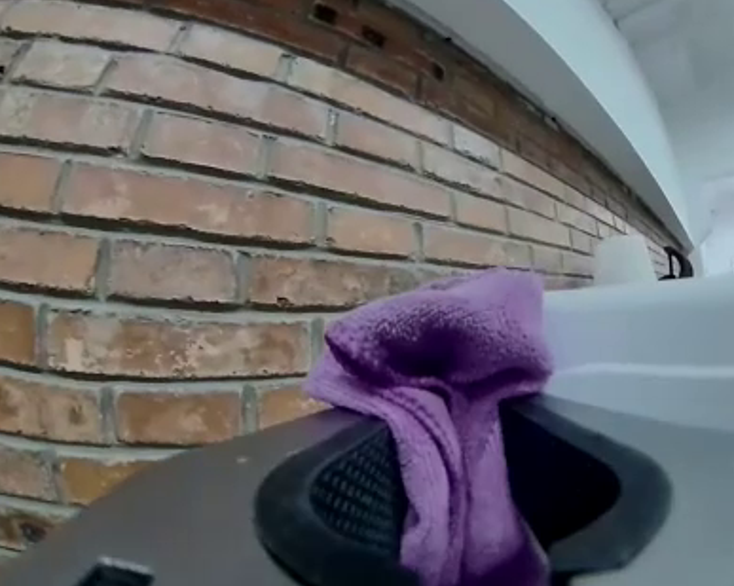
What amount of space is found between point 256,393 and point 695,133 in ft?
11.895

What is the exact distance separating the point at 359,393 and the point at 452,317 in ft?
0.119

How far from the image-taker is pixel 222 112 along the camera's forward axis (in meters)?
0.251

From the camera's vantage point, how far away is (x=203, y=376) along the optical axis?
0.800 feet

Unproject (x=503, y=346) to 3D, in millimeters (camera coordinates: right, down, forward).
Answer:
(39, 17, 78)

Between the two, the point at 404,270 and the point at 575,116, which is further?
the point at 575,116

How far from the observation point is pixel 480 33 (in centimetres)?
31.8

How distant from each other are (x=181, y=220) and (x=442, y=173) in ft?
1.032

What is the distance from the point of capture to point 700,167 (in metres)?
1.307

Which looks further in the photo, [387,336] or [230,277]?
[230,277]

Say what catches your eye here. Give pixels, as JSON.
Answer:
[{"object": "cloth", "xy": [458, 431]}]

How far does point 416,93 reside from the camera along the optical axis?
351 millimetres

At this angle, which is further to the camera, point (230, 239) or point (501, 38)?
point (501, 38)

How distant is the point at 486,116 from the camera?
41.7 centimetres

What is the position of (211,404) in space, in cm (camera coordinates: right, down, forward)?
(-13.7, 9.7, 24.4)

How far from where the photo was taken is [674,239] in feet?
4.249

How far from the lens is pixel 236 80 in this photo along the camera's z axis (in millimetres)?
253

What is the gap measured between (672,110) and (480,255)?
3.424 metres
